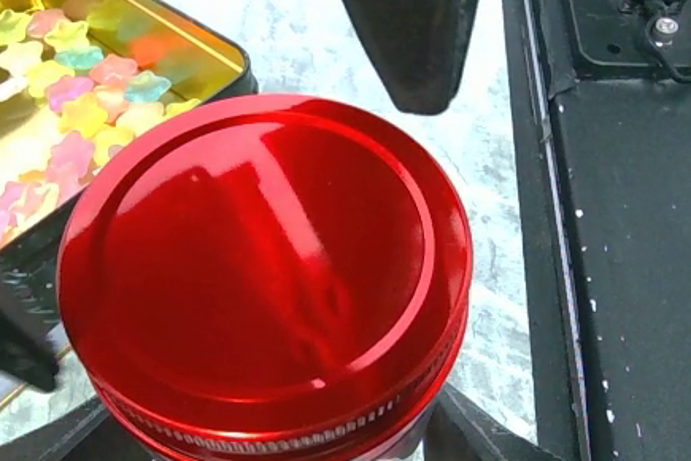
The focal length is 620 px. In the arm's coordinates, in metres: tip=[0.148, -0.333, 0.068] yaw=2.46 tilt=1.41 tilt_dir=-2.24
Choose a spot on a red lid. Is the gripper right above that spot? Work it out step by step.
Red lid: at (264, 259)
Spot straight below the gripper: (292, 392)
Offset right in the picture ≈ 0.003 m
Offset up in the picture ≈ -0.008 m, ignoring height (the point only appears above the landing spot because of the viewpoint)
Picture right, in the arm's axes = (cos(yaw), sin(yaw)) = (cos(2.46), sin(2.46)) = (-0.777, 0.630)
Picture up, in the arm's axes = (-sin(yaw), cos(yaw)) = (-0.630, -0.777)
Move = offset right × picture right + offset up × picture up = 0.003 × (-0.777, 0.630) + (-0.008) × (-0.630, -0.777) = (0.003, 0.008) m
Target = tip + move = (0.148, -0.333) + (0.003, 0.008) = (0.151, -0.325) m
Distance to move = √(0.003² + 0.008²) = 0.009 m
Lined up (within 0.02 m)? 0.009 < 0.02, so yes
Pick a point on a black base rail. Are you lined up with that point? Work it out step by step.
Black base rail: at (669, 251)
Spot straight below the gripper: (292, 392)
Offset right in the picture ≈ 0.133 m
Offset up in the picture ≈ 0.080 m
Picture right, in the arm's axes = (cos(yaw), sin(yaw)) = (cos(2.46), sin(2.46)) = (-0.777, 0.630)
Picture up, in the arm's axes = (-sin(yaw), cos(yaw)) = (-0.630, -0.777)
Move = offset right × picture right + offset up × picture up = 0.133 × (-0.777, 0.630) + 0.080 × (-0.630, -0.777) = (-0.154, 0.022) m
Target = tip + move = (0.148, -0.333) + (-0.154, 0.022) = (-0.006, -0.311) m
Distance to move = √((-0.154)² + 0.022²) = 0.156 m
Lined up (within 0.02 m)? 0.156 ≥ 0.02, so no
